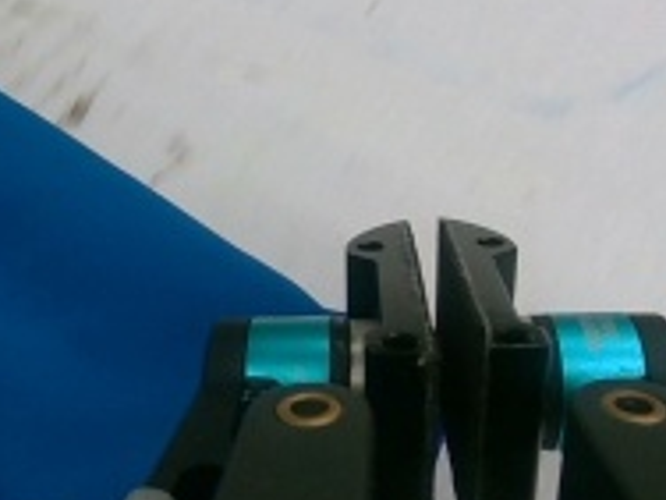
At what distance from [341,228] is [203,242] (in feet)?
0.100

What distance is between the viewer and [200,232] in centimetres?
16.4

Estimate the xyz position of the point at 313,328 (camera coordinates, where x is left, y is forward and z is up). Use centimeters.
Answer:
(0.2, 9.0, -0.9)

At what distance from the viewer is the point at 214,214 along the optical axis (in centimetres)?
17.6

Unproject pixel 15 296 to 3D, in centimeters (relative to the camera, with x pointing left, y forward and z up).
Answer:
(6.5, 15.8, -1.0)

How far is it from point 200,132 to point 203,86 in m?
0.016

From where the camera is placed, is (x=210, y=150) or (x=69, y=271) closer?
(x=69, y=271)

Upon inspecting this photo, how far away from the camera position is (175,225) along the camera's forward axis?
16.5cm

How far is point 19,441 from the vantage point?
13.5cm

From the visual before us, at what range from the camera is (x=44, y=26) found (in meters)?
0.220

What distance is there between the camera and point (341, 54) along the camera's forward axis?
20.3 centimetres

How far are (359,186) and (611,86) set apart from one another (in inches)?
2.67

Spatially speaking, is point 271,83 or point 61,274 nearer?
point 61,274

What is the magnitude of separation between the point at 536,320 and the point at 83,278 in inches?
4.01

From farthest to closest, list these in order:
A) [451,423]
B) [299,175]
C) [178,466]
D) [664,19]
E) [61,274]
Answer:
[664,19] > [299,175] > [61,274] > [451,423] > [178,466]

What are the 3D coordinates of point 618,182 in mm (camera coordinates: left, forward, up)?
(-64, 172, 15)

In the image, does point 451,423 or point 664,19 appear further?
point 664,19

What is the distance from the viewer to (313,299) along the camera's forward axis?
15.8 centimetres

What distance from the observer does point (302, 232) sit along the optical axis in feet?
0.562

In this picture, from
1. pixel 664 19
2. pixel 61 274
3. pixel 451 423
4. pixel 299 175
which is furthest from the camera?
pixel 664 19

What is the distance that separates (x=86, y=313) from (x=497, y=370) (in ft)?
0.323

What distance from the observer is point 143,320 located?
15.2 centimetres
